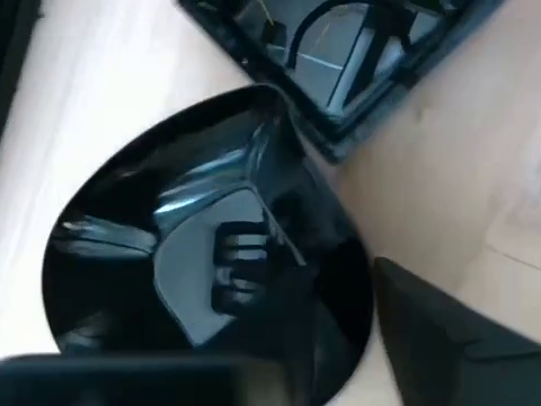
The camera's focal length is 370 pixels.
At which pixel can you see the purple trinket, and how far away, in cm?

not in the image

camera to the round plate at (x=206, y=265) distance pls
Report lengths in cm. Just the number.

10.4

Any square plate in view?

yes

